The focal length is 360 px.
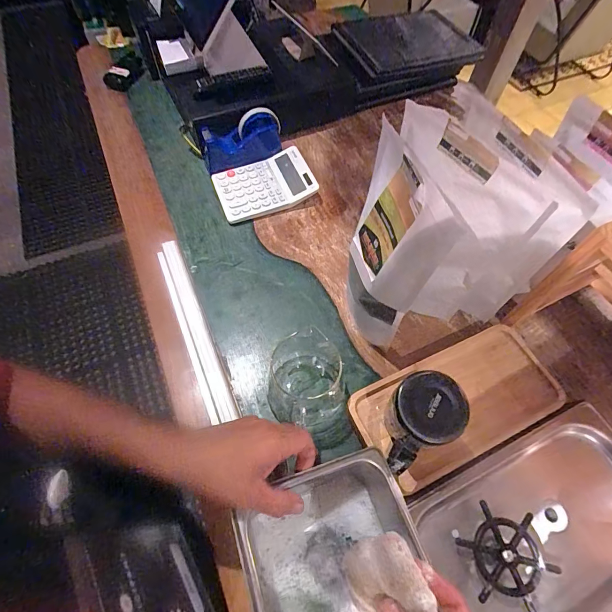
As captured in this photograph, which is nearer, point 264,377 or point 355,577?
point 355,577

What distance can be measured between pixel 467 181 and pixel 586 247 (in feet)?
0.514

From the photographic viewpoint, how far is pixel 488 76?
170.4 cm

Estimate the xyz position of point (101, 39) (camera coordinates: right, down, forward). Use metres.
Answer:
(-0.642, -0.836, 1.143)

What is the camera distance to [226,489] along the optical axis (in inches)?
13.07

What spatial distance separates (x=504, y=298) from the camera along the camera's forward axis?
0.529 metres

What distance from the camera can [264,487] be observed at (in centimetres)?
33.8

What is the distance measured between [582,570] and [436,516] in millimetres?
168

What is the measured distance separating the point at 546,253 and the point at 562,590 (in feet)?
1.242

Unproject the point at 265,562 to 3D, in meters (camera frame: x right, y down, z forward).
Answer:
(-0.043, 0.277, 0.394)

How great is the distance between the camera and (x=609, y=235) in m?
0.399

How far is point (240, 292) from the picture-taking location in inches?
24.42

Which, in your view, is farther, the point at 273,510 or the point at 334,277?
the point at 334,277

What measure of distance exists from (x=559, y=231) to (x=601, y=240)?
0.049 metres

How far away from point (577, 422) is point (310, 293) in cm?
41.4

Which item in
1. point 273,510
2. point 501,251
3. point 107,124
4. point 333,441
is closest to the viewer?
point 273,510

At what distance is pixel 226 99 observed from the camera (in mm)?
771

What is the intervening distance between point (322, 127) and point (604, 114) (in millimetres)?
554

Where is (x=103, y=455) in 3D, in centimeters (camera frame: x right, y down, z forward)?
(-17.9, 13.2, 32.2)

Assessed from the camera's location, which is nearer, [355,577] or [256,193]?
[355,577]

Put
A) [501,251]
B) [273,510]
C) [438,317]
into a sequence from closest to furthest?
1. [273,510]
2. [501,251]
3. [438,317]

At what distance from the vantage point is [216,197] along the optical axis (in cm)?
72.7

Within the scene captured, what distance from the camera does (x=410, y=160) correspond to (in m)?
0.378
